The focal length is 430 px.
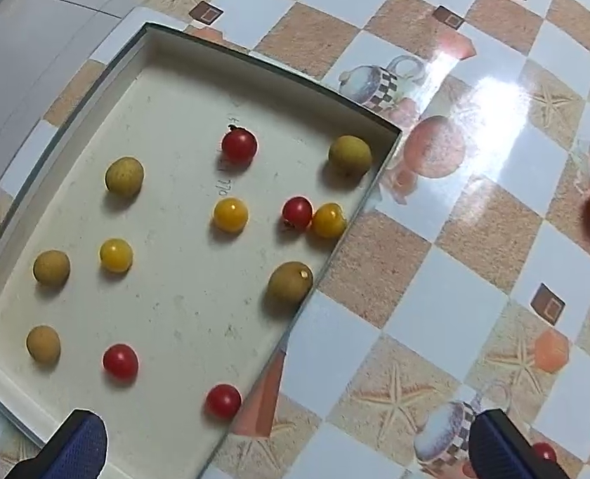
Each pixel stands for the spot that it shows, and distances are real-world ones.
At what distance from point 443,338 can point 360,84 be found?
19.0 centimetres

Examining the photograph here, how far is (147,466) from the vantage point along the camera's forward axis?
0.243m

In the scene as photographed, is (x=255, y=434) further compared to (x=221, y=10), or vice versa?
(x=221, y=10)

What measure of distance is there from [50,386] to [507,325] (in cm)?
31.9

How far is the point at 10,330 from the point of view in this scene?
269 millimetres

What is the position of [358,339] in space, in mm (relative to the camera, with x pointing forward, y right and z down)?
(262, 40, 62)

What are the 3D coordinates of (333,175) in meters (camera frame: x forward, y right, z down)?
(0.285, 0.026, -0.043)

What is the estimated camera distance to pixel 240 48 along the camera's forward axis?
319 mm

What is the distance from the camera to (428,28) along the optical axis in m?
0.319

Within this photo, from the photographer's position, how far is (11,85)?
3.324ft

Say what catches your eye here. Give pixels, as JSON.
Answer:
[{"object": "lone red tomato", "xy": [543, 451]}]

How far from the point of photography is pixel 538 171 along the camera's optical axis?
0.931 ft

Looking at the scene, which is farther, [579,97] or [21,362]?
[579,97]

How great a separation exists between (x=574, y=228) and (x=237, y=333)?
0.252 meters

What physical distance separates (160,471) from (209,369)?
0.079 metres

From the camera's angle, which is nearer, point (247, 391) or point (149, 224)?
point (247, 391)

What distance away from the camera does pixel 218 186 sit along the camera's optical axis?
28.5cm

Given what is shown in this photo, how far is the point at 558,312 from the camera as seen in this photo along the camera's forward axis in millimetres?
258
